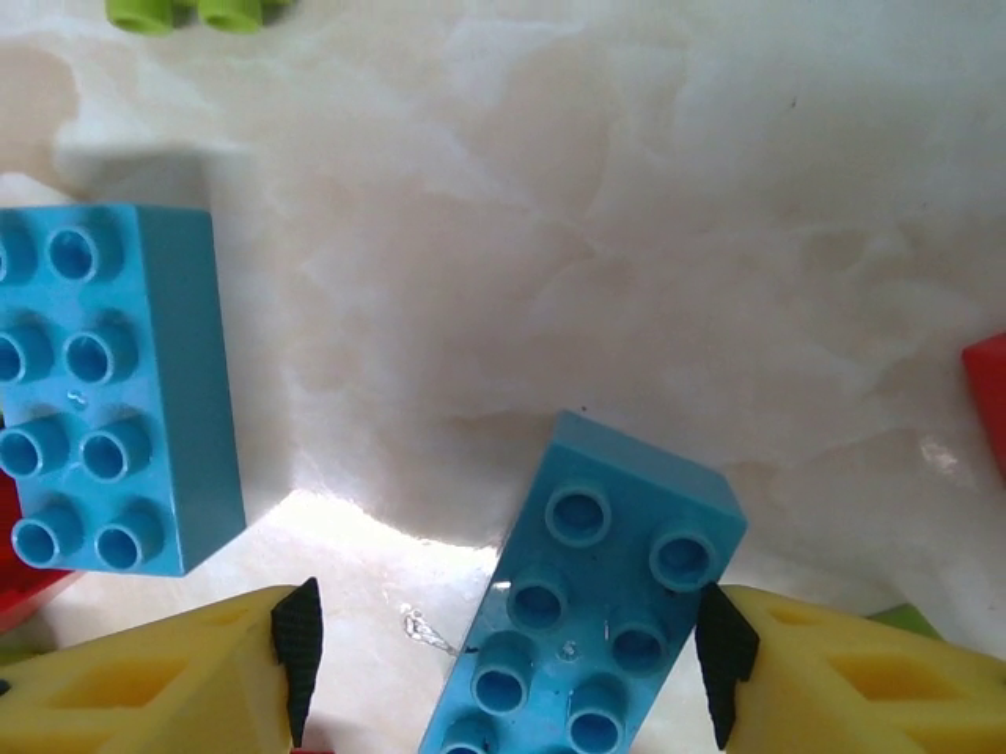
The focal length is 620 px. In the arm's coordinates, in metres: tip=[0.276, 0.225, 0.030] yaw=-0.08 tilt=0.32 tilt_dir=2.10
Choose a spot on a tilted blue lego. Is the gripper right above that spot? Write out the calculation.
Tilted blue lego: pixel (605, 603)
Spot straight below the gripper: (510, 607)
Gap right in the picture ≈ 0.015 m
Gap up in the picture ≈ 0.000 m
Picture right, in the arm's axes = (cos(yaw), sin(yaw)) = (cos(-0.08), sin(-0.08)) = (0.997, -0.080)
Picture up, in the arm's axes = (-sin(yaw), cos(yaw)) = (0.080, 0.997)
Move = gap right * picture right + gap up * picture up = 0.015 * (0.997, -0.080) + 0.000 * (0.080, 0.997) = (0.015, -0.001) m
Target = tip + move = (0.276, 0.225) + (0.015, -0.001) = (0.291, 0.224) m
Length of the move = sqrt(0.015^2 + (-0.001)^2) = 0.015 m
Lined up (within 0.02 m)? 0.015 < 0.02, so yes
